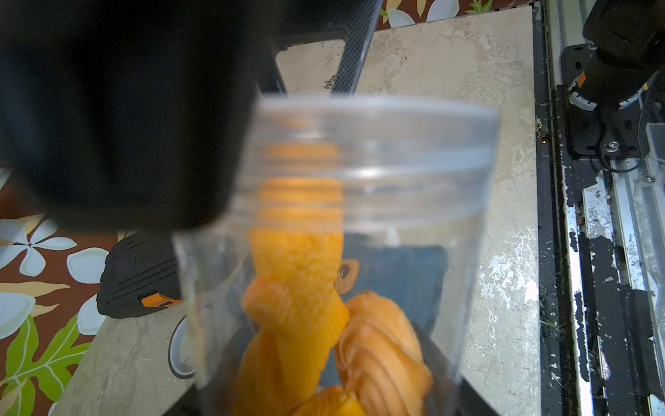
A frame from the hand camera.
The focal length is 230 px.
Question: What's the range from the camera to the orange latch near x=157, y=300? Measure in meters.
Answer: 0.381 m

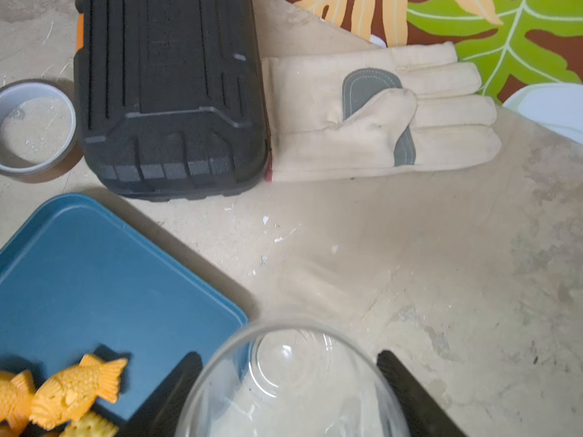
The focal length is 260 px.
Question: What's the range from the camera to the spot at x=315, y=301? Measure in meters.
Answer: 0.238 m

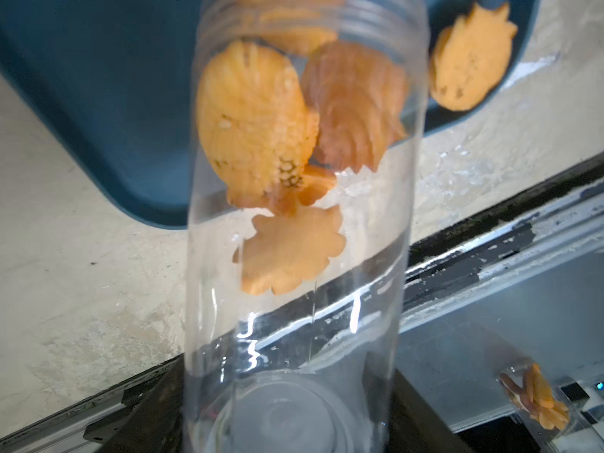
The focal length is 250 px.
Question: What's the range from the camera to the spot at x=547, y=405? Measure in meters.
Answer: 0.381 m

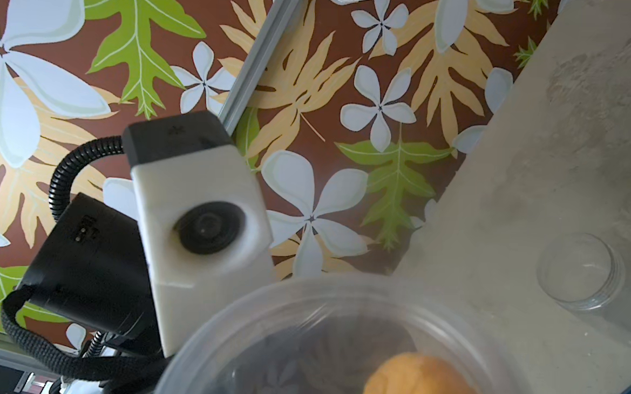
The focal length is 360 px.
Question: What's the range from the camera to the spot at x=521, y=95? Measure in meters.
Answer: 0.625 m

